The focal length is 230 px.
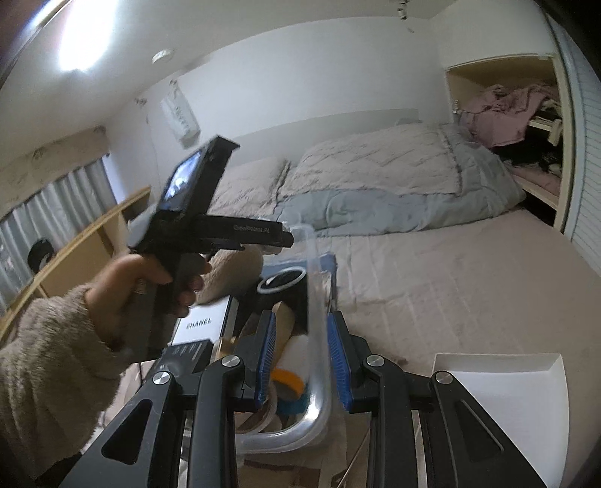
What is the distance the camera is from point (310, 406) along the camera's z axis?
16.0 cm

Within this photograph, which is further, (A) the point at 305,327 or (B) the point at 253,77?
(B) the point at 253,77

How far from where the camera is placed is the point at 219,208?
2.928ft

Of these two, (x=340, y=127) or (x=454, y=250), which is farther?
(x=340, y=127)

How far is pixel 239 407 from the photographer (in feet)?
0.222

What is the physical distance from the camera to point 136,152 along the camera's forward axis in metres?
1.153

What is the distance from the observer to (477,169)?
24.32 inches

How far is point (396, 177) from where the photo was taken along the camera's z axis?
2.446 ft

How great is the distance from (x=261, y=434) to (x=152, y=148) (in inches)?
63.61

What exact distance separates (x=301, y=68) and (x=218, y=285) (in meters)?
1.157

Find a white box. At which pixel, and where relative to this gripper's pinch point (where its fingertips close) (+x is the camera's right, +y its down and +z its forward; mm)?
[205,326], offset (-144, 62, 181)

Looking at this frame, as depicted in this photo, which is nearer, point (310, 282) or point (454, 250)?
point (310, 282)

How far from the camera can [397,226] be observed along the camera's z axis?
726 millimetres

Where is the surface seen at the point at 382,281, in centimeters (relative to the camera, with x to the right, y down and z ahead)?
(20.1, 5.7, 56.4)

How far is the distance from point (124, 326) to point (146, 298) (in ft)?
0.113

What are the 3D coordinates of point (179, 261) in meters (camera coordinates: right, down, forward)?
(-0.101, 0.003, 0.172)

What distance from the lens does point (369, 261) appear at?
2.100ft

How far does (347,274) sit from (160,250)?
0.519 metres
